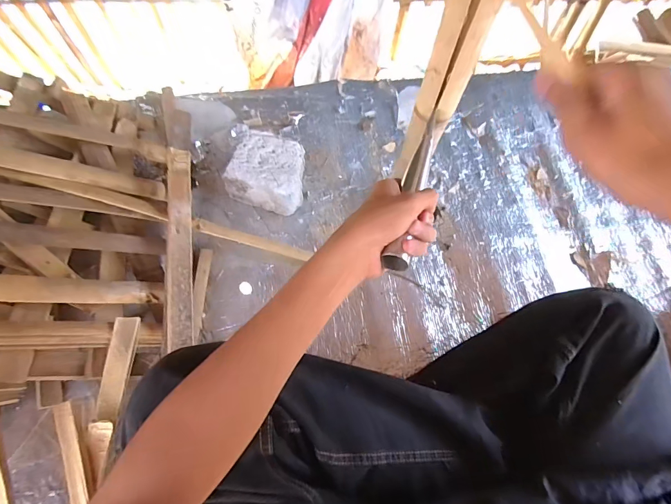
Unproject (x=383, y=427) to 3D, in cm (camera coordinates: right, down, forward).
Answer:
(5.3, 19.2, 40.2)

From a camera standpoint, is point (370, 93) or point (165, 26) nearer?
point (370, 93)

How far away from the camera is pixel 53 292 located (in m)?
0.499

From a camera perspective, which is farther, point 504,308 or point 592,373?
point 504,308

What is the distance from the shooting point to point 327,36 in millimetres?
1188

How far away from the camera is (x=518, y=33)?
147.2 cm

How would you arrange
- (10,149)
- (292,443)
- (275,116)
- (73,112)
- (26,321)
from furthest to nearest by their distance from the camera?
(275,116)
(73,112)
(10,149)
(26,321)
(292,443)

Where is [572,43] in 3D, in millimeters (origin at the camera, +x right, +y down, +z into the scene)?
(890, -783, 1381)

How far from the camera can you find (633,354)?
41.8cm

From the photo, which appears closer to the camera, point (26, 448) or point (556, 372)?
point (556, 372)

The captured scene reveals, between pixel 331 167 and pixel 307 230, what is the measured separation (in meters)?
0.148

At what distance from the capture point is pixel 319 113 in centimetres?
78.5

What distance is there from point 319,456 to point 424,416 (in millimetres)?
127

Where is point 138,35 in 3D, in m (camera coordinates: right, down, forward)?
(-0.743, -0.816, 1.382)

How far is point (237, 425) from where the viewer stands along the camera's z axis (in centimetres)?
31.5

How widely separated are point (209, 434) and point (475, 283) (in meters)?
0.498

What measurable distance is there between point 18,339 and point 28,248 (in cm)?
12.4

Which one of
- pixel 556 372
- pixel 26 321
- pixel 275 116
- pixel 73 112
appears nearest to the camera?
pixel 556 372

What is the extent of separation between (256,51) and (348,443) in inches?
51.55

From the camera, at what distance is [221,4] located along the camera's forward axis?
3.672 feet

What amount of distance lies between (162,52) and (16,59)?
539 millimetres

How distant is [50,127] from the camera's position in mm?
584

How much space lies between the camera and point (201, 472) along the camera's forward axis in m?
0.296
